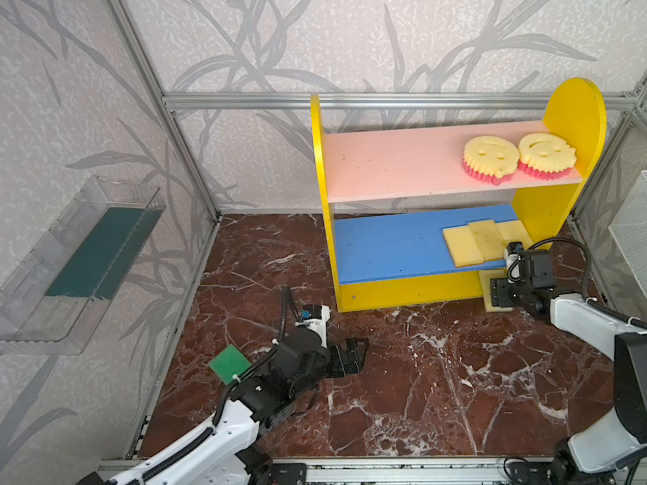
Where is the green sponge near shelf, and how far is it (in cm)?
(483, 276), 103.0 cm
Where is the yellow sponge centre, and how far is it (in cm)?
(489, 240), 95.0 cm
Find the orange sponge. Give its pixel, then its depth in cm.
(461, 242), 95.2 cm
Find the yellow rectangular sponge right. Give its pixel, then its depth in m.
(514, 232), 0.971 m
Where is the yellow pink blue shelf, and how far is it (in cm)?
(389, 202), 126.7 cm
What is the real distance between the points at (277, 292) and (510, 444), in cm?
67.4
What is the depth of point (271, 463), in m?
0.686
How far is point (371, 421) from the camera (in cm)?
83.5
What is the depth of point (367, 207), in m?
1.274
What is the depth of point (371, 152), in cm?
77.9
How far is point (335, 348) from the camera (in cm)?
71.8
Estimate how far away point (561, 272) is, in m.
1.090
